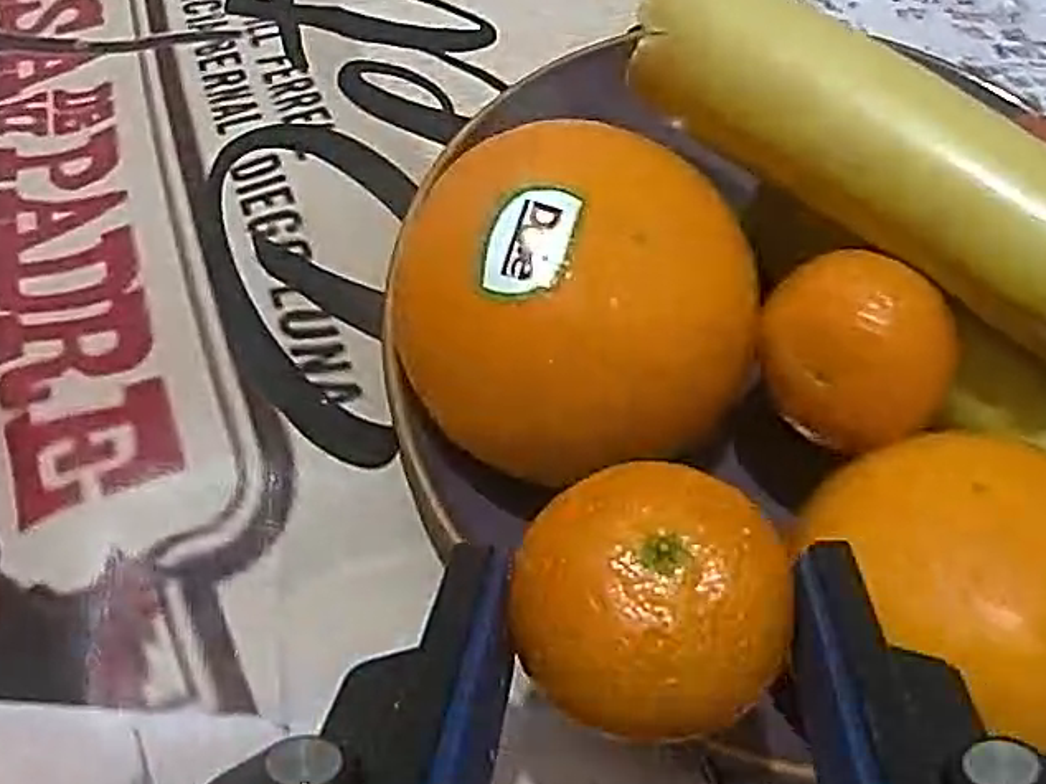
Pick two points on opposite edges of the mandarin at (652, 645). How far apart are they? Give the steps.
True size: about 3.2 cm
Opposite edges: (652, 462), (652, 745)
Size in pixels = 745 - 462 = 283 px
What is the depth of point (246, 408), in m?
0.186
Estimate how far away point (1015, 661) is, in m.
0.136
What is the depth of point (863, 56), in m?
0.181
